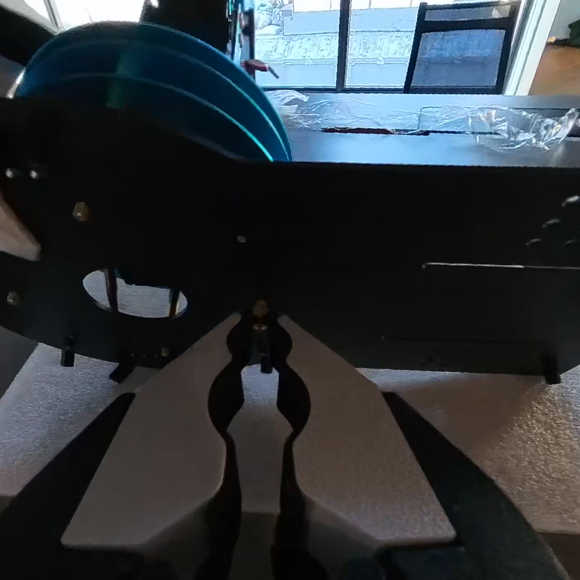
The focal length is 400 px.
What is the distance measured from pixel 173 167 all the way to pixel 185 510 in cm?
8.0

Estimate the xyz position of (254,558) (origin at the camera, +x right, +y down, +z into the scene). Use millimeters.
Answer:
(-14, 106, 142)

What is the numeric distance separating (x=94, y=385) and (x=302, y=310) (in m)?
0.13

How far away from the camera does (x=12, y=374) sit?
223mm

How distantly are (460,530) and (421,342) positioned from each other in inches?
4.91

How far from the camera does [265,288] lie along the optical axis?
0.15 metres

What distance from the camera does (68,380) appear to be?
21.6 cm

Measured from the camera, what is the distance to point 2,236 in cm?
9.8

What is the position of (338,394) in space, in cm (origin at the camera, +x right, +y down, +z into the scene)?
(1.1, 2.6, 9.3)

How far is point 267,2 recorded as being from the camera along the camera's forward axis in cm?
331.3

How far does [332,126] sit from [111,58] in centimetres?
44.8

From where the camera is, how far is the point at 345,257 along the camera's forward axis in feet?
0.43

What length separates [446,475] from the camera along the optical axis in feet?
0.24

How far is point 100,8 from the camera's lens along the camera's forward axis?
140.92 inches

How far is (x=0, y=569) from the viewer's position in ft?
0.17

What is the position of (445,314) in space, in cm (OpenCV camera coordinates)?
(6.1, 1.2, 16.2)
